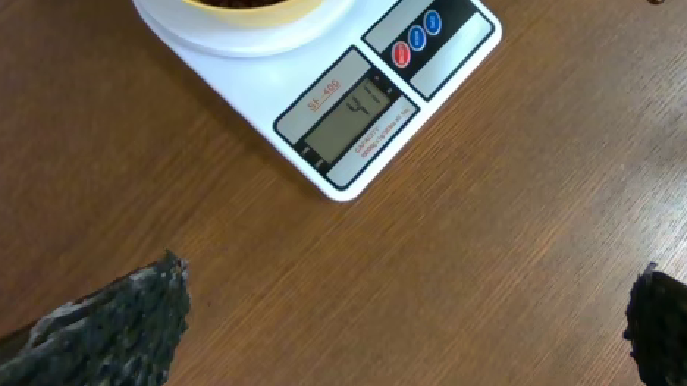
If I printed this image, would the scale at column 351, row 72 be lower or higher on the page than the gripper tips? In the image, the scale at column 351, row 72 appears higher than the gripper tips.
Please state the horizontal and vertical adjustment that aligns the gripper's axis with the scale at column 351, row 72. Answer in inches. The gripper should go 1.5 inches left and 1.0 inches down.
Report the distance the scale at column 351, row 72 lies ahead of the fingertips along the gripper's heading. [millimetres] 195 millimetres from the fingertips.
